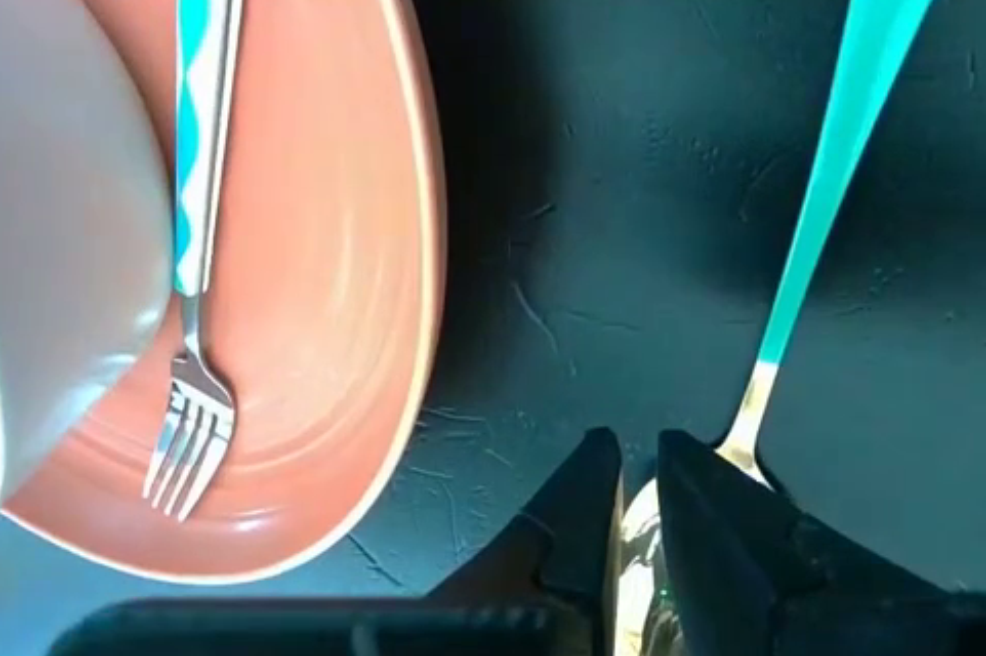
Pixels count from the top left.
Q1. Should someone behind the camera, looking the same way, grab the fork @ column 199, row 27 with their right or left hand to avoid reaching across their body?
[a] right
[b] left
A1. b

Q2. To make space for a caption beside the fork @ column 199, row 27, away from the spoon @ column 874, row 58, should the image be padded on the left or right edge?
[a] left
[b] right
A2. a

